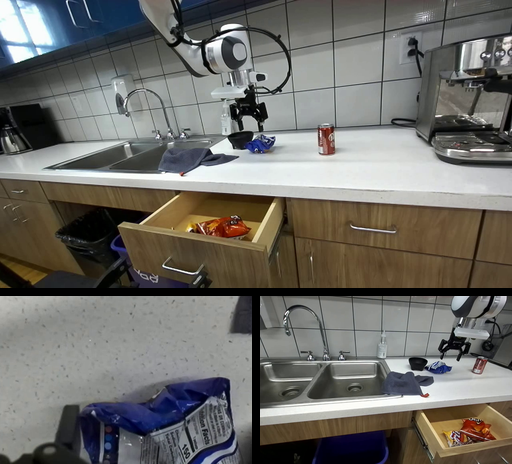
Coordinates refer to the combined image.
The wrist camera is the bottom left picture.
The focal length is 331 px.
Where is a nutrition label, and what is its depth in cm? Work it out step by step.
Pixel: (200, 435)
Endpoints: (165, 459), (230, 419)
Apparent size = √((230 − 165)² + (459 − 419)²) = 76 px
Actual size ≈ 5.7 cm
Depth = focal length × actual size ÷ apparent size = 331 × 5.7 ÷ 76 = 24.8 cm
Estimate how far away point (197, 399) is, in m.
0.233
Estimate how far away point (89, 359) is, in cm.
25.4
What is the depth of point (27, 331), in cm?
24.2
